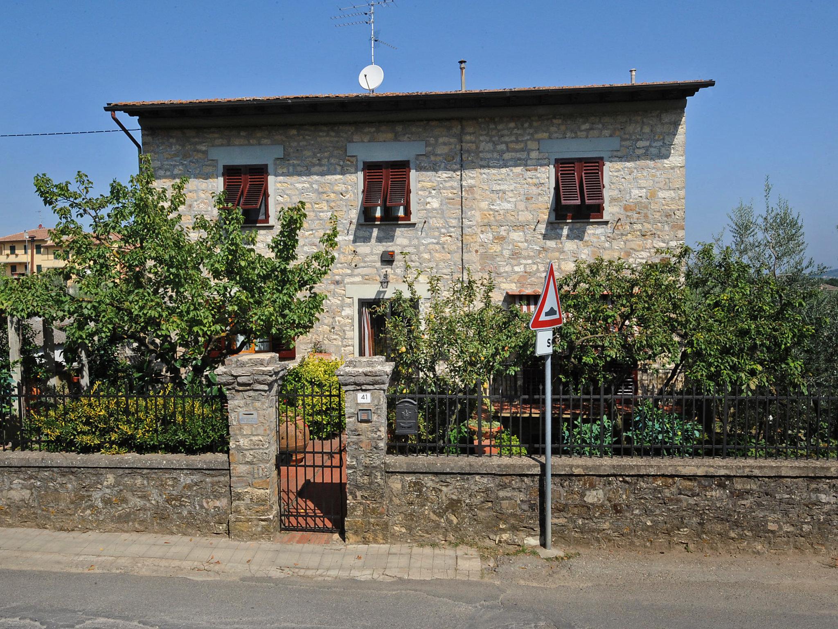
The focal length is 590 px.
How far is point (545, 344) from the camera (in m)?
6.145
